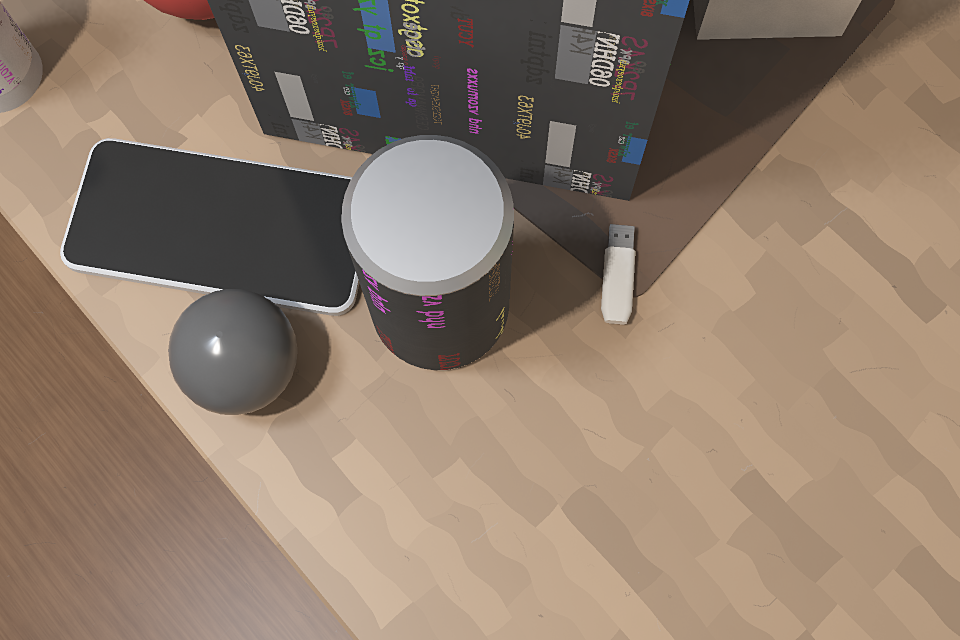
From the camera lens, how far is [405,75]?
19.15 inches

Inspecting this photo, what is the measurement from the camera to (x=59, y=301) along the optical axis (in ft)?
4.934

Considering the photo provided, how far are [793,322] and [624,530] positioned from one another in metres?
0.129

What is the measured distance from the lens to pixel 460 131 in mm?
527

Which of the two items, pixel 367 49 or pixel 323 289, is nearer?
pixel 367 49

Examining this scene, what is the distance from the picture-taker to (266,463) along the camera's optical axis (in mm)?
531

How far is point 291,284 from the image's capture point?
54.7 centimetres

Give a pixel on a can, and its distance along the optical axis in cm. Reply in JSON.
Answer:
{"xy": [432, 248], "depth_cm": 43.1}

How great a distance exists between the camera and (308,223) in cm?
55.6

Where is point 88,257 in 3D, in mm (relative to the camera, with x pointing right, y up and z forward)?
(-188, 30, 552)

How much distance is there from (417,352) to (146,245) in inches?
5.83

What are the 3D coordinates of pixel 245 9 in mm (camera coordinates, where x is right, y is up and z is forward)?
(-94, 124, 460)

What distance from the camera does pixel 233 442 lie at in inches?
21.01

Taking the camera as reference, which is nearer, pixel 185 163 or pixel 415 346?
pixel 415 346

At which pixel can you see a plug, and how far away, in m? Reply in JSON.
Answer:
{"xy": [618, 275], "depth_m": 0.546}

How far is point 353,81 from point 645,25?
0.144m

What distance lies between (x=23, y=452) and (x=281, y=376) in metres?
1.069

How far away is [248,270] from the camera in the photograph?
549 millimetres

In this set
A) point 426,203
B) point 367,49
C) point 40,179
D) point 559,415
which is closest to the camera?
point 426,203
